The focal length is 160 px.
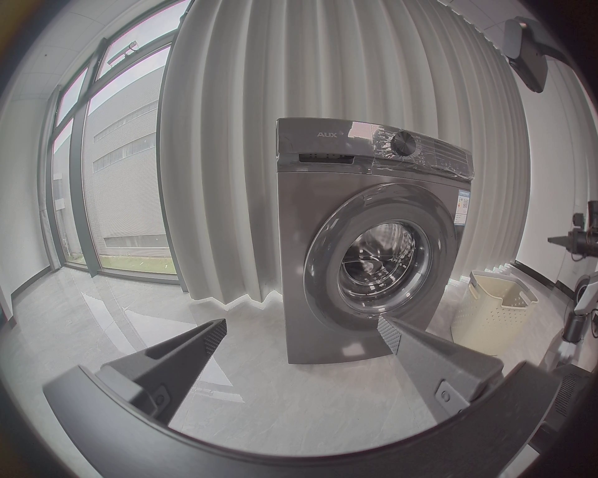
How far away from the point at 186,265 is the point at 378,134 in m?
1.073

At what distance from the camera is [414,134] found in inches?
11.92

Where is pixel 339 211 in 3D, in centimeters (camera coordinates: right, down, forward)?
(9.4, -6.2, 35.3)

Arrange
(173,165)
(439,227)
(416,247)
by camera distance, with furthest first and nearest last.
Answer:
(173,165), (416,247), (439,227)

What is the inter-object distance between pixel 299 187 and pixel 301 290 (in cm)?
27.0

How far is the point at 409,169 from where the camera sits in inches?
12.71

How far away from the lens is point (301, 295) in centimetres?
43.7

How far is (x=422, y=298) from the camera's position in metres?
0.459

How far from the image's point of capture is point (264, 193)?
0.792m

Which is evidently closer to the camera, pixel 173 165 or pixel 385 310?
pixel 385 310

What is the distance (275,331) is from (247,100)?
1.122 meters

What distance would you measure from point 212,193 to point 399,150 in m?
0.774

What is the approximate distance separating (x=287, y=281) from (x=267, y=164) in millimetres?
593

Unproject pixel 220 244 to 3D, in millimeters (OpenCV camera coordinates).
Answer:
(-410, 28, 814)

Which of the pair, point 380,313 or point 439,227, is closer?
point 439,227

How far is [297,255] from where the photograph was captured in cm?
40.1

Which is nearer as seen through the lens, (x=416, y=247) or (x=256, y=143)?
(x=416, y=247)

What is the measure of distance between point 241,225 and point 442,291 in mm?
924

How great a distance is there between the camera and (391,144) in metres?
0.306

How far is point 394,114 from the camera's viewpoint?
2.109 feet

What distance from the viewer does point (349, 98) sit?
2.123 feet

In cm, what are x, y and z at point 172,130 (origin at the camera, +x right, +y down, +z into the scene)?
(-64.0, -55.3, 59.8)

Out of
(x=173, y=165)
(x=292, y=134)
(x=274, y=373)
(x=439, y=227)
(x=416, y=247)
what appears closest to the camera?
(x=292, y=134)
